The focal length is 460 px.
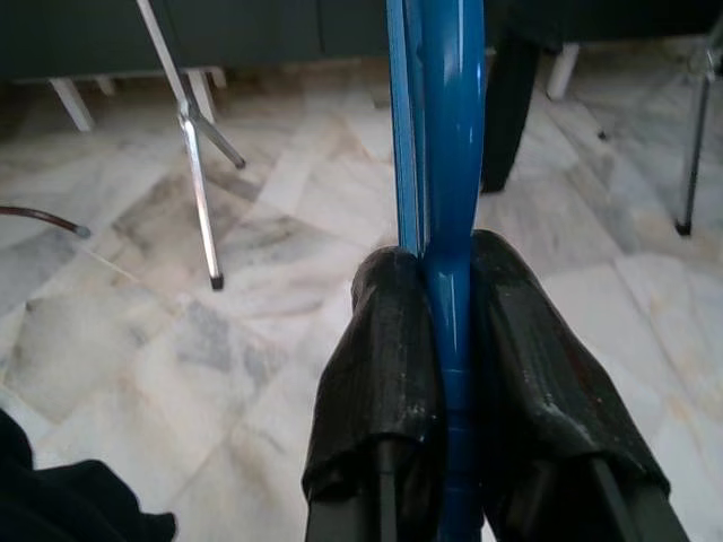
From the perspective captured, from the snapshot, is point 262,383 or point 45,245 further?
point 45,245

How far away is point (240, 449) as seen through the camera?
0.791m

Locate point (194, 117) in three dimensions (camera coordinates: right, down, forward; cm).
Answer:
(-34.9, -31.0, 95.7)

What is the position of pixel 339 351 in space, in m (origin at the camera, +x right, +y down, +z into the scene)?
(-0.003, 0.012, 0.067)

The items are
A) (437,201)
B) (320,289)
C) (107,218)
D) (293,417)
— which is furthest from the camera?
(107,218)

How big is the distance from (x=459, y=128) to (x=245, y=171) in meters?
1.319

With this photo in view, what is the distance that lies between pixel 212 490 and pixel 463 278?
81.2 cm

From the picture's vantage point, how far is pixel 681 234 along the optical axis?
1.079 meters

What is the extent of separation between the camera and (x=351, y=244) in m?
1.095

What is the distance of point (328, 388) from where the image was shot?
0.206 ft

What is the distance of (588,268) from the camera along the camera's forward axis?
101.9 centimetres

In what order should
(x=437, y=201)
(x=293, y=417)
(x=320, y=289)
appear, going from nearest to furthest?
(x=437, y=201), (x=293, y=417), (x=320, y=289)

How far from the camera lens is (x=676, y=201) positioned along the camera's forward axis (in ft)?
3.799

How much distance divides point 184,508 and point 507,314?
830 mm

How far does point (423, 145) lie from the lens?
68 millimetres

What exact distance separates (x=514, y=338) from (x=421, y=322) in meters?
0.013

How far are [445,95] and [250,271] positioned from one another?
1.026 meters

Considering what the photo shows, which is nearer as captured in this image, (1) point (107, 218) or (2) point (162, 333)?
(2) point (162, 333)

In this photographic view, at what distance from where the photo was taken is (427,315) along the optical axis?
68mm

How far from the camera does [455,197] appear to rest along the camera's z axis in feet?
0.224

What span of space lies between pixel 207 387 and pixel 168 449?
12.2 cm

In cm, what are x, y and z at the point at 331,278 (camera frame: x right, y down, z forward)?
(-6.7, 2.7, 102.8)

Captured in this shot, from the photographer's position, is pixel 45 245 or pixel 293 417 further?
pixel 45 245
